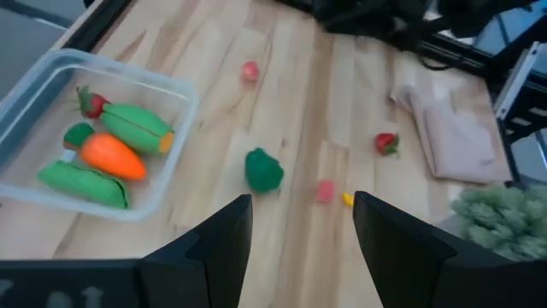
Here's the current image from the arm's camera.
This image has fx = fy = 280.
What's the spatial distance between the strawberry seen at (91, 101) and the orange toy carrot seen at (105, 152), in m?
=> 0.077m.
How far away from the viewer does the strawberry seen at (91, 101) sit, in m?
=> 0.326m.
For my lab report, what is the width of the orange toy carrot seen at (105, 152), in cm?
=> 3.8cm.
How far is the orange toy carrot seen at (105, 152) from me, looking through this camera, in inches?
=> 11.6in.
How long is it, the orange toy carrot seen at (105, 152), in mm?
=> 91mm.
